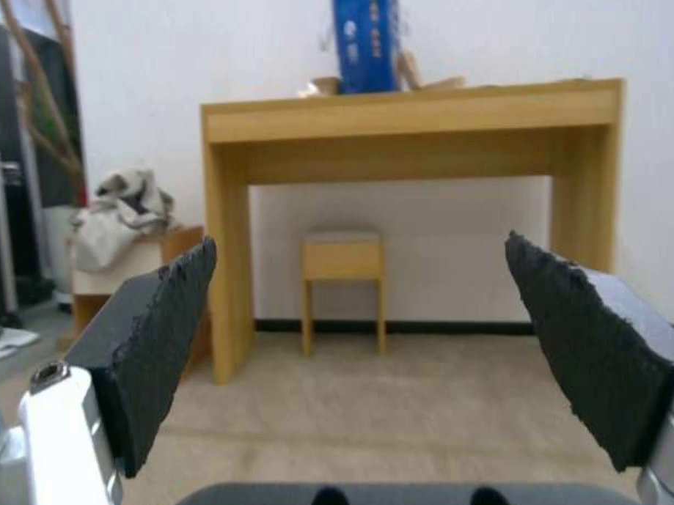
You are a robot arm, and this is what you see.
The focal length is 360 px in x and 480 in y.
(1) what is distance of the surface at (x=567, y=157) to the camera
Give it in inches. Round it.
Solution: about 53 inches
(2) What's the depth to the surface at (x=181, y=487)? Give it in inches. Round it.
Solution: about 35 inches
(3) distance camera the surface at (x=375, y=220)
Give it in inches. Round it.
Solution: about 67 inches
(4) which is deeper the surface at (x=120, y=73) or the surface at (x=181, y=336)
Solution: the surface at (x=120, y=73)
